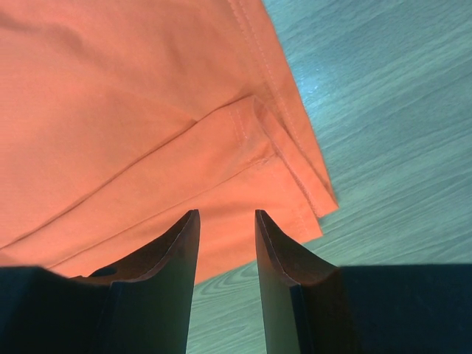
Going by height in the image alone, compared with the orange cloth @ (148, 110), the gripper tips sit lower.
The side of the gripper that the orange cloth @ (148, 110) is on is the left.
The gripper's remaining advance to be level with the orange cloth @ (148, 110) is 8 cm.
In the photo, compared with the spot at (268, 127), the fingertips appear lower.
